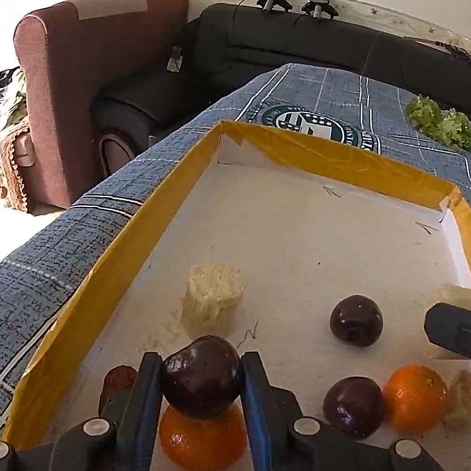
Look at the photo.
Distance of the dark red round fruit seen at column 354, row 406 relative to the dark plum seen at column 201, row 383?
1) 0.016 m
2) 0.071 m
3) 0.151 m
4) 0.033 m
2)
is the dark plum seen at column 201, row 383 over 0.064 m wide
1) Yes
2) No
2)
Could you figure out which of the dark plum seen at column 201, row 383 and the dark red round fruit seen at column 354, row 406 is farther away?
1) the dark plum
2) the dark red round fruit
2)
